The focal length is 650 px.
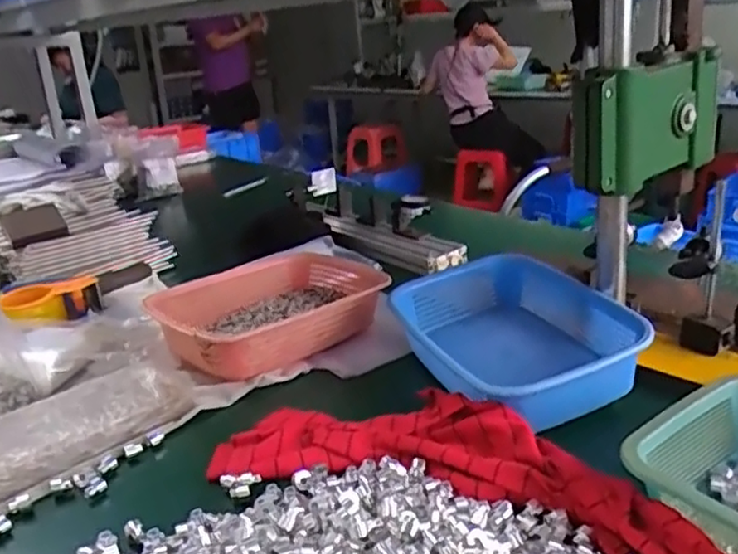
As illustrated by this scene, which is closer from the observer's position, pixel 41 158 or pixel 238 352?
pixel 238 352

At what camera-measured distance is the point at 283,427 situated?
2.151 feet

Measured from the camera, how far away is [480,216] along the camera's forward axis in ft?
3.801

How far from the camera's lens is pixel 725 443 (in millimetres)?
576

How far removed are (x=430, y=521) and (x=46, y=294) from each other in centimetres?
68.2

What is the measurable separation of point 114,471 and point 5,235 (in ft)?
2.064

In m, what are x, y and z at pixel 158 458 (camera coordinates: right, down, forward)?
(-0.213, 0.183, 0.660)

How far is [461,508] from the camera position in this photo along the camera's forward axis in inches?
21.11

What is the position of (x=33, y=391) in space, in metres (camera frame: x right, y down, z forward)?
(-0.370, 0.127, 0.720)

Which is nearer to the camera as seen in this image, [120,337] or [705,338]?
[705,338]

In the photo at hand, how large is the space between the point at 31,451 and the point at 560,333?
1.888 ft

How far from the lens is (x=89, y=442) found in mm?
630

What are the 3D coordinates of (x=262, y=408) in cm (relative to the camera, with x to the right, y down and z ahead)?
(-12.2, 15.0, 74.7)

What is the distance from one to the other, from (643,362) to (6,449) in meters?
0.637

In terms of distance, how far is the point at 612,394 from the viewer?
25.80 inches

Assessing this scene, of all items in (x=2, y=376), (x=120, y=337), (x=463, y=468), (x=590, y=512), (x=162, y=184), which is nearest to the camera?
(x=590, y=512)

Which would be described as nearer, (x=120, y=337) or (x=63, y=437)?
(x=63, y=437)

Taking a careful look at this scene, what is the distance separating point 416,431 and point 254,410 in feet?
0.701

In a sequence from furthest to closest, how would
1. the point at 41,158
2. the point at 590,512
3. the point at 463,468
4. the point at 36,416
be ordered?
the point at 41,158
the point at 36,416
the point at 463,468
the point at 590,512

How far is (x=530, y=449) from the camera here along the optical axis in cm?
56.8

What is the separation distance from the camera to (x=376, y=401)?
82.2 cm

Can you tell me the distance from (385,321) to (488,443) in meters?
0.334

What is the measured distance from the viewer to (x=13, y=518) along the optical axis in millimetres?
562
